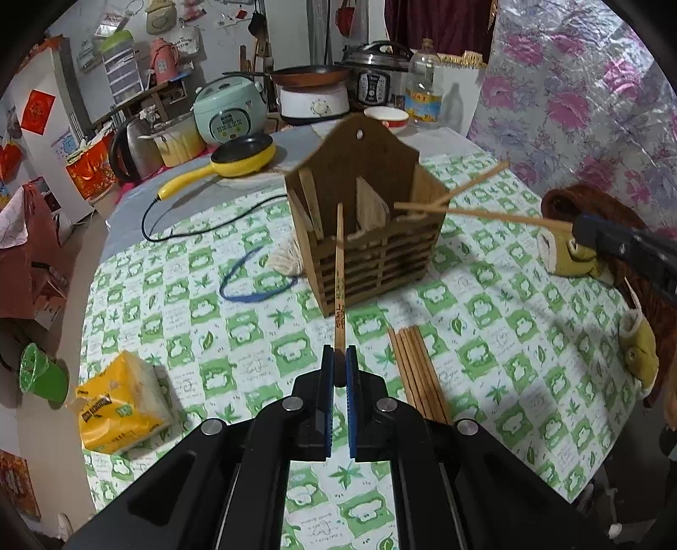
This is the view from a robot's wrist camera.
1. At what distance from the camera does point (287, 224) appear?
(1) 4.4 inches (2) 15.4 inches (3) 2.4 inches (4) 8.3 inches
(2) 15.4 inches
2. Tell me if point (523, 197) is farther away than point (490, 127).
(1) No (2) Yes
(1) No
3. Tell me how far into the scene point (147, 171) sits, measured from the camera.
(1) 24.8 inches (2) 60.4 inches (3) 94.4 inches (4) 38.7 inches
(1) 24.8 inches
